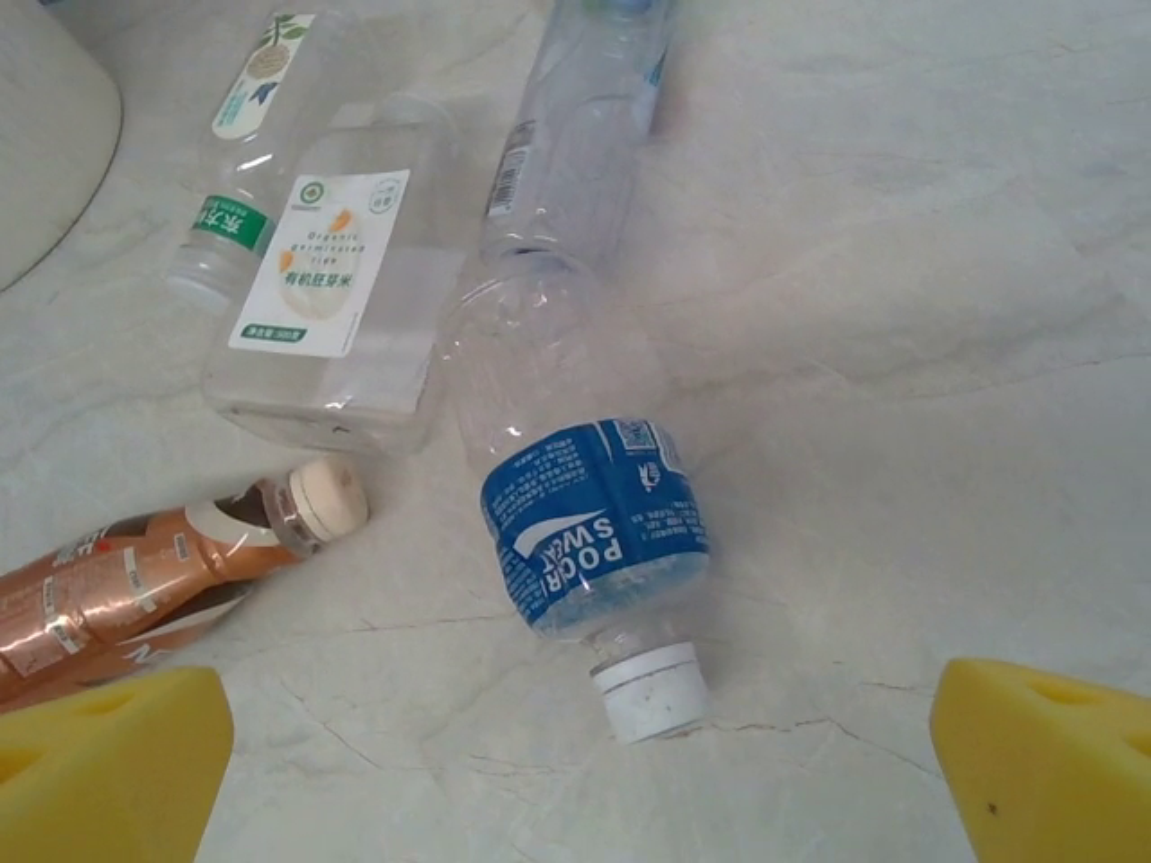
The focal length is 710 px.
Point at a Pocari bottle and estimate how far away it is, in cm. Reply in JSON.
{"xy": [585, 498], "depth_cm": 20.3}
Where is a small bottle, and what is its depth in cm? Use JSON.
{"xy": [126, 594], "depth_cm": 25.9}
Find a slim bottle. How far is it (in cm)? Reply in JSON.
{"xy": [285, 94], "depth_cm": 33.2}
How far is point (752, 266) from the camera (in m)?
0.284
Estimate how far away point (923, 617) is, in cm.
22.0
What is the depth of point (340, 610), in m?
0.285
